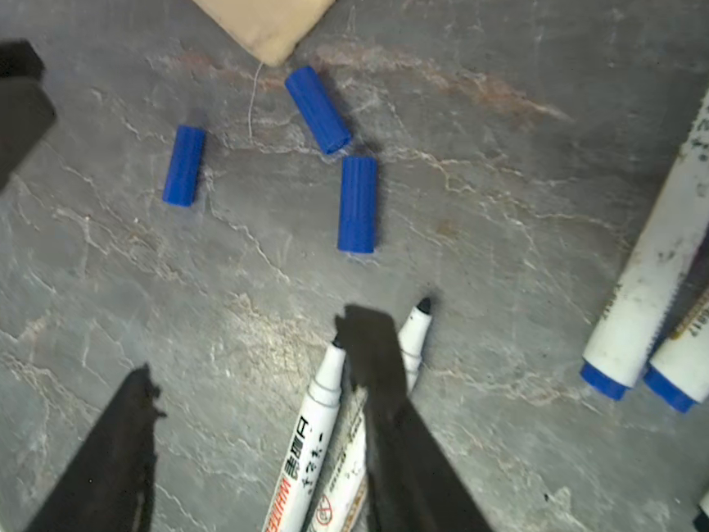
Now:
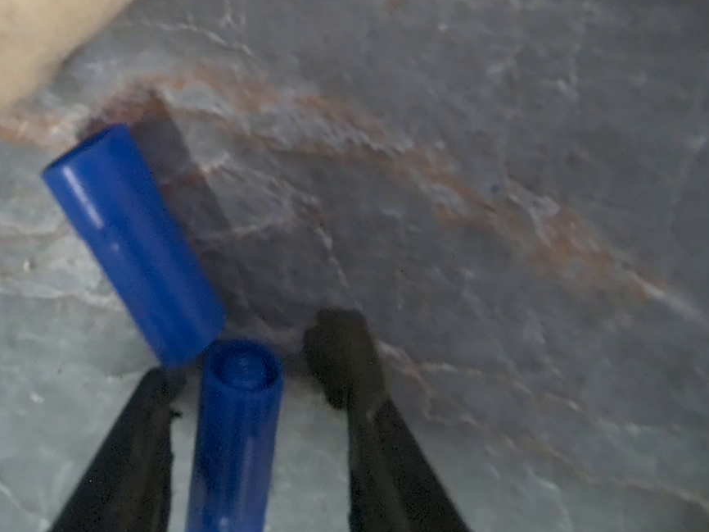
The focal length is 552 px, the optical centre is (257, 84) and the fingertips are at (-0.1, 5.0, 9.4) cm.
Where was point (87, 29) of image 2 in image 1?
[300, 31]
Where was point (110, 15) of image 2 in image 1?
[308, 27]
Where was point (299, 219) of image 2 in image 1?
[380, 100]
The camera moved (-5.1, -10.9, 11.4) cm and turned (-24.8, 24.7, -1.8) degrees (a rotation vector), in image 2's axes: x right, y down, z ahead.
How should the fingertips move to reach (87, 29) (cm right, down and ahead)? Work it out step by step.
Match in image 1: (300, 31)
Lens distortion: small
With the camera's turn undone = (300, 31) rotated by (24.8, -24.7, 1.8) degrees = (43, -259)
Parallax in y = -259 - 29 = -288 px
Pixels from centre = -259 - 84 = -343 px
Depth = (focal length * move down - pixels from centre * move ahead) / parallax = (552 * (-10.9) - (-343) * 11.4) / (-288) = (-6016.8 - (-3910.2)) / (-288) = -2106.6 / (-288) = 7.3 cm
Right of the camera = (x - centre x) * depth / focal length = (87 - 257) * 7.3 / 552 = -2.2 cm
Down from the camera = (y - centre y) * depth / focal length = (29 - 84) * 7.3 / 552 = -0.7 cm
Offset = (right, down, depth) - fingertips = (-2.2, -0.7, 7.3) - (-0.1, 5.0, 9.4) = (-2.1, -5.7, -2.1) cm
Between the fingers? no
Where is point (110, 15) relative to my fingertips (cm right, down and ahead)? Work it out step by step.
Match in image 1: (308, 27)
Lens distortion: small
With the camera's turn undone = (308, 27) rotated by (24.8, -24.7, 1.8) degrees = (53, -263)
Parallax in y = -263 - 15 = -278 px
Pixels from centre = -263 - 84 = -347 px
Depth = (focal length * move down - pixels from centre * move ahead) / parallax = (552 * (-10.9) - (-347) * 11.4) / (-278) = (-6016.8 - (-3955.8)) / (-278) = -2061 / (-278) = 7.4 cm
Right of the camera = (x - centre x) * depth / focal length = (110 - 257) * 7.4 / 552 = -2.0 cm
Down from the camera = (y - centre y) * depth / focal length = (15 - 84) * 7.4 / 552 = -0.9 cm
Offset = (right, down, depth) - fingertips = (-2.0, -0.9, 7.4) - (-0.1, 5.0, 9.4) = (-1.9, -5.9, -2.0) cm
Between the fingers? no
